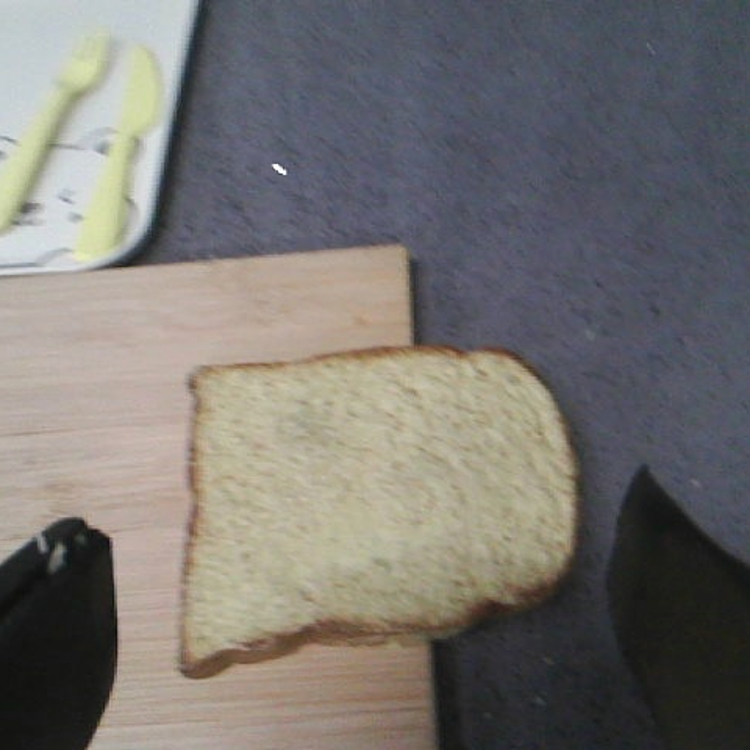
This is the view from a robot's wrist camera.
The true width of the bread near x=383, y=491 is 5.6 inches.
Relative to the camera, the bread near x=383, y=491 sits at a depth of 11.1 inches.
